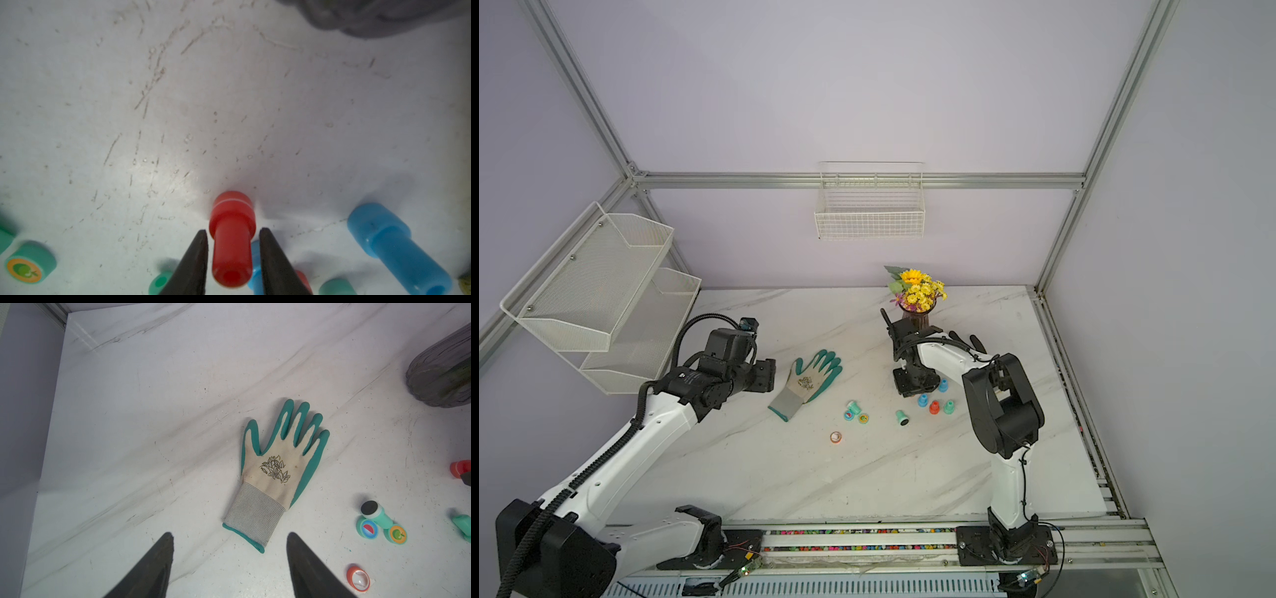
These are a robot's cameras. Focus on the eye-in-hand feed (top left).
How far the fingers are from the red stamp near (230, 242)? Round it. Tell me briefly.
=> I estimate 0.02 meters.
